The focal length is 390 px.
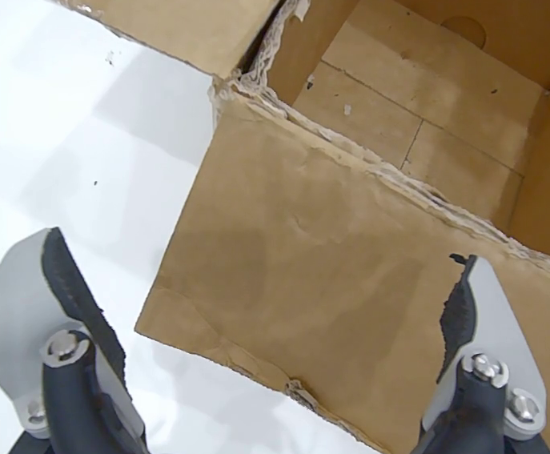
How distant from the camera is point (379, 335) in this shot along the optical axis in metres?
0.170

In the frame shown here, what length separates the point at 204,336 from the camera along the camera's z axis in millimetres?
189

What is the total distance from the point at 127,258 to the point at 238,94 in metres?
0.180

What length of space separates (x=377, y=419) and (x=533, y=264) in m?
0.107

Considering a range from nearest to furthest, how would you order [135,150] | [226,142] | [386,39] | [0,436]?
[226,142], [0,436], [135,150], [386,39]

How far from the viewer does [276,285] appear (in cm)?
17.1

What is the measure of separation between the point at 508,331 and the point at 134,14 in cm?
16.3

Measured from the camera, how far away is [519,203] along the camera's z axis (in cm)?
34.0

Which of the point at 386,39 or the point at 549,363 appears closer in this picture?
the point at 549,363

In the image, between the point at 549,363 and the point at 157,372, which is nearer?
the point at 549,363

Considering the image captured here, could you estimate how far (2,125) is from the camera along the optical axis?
0.295m

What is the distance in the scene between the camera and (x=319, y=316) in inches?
6.81

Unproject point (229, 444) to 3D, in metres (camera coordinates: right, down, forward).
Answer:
(-0.031, 0.147, 0.251)

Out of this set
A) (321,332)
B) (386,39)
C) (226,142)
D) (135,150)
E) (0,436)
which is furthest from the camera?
(386,39)

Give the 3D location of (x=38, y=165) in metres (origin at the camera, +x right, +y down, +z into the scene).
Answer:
(-0.181, -0.047, 0.290)

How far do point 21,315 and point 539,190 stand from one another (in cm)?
37.0

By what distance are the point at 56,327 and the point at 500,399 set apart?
9.4 centimetres

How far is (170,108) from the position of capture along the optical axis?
0.321 metres

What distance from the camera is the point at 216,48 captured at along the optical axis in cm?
14.5

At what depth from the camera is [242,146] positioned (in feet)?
0.492

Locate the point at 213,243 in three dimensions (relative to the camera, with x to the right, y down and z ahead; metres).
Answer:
(-0.027, 0.008, 0.169)

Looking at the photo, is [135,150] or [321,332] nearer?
[321,332]

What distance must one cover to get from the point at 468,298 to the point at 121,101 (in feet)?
1.001
